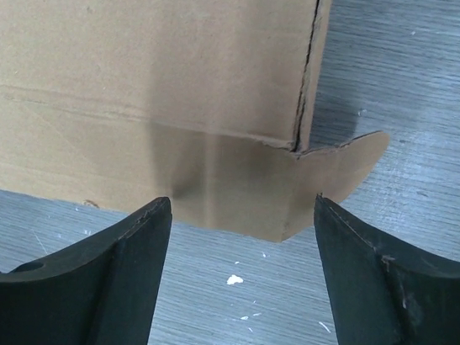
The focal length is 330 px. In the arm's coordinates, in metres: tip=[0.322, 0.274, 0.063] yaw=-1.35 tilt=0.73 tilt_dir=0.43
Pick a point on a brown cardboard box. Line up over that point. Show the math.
Brown cardboard box: pixel (146, 79)
Going straight down, the gripper lands at: (239, 203)
Gap right in the image ~ -0.032 m
Gap up in the image ~ 0.053 m
Image right, in the arm's axes = (cos(yaw), sin(yaw)) = (cos(-1.35), sin(-1.35)) = (0.219, -0.976)
Image up, in the arm's axes = (-sin(yaw), cos(yaw)) = (0.976, 0.219)
Move = gap right * image right + gap up * image up = -0.032 * (0.219, -0.976) + 0.053 * (0.976, 0.219) = (0.045, 0.043) m
Target = tip + move = (0.322, 0.274) + (0.045, 0.043) = (0.367, 0.317) m
Length of the move = sqrt(0.045**2 + 0.043**2) = 0.062 m
Already lined up (within 0.02 m)? 0.062 >= 0.02, so no
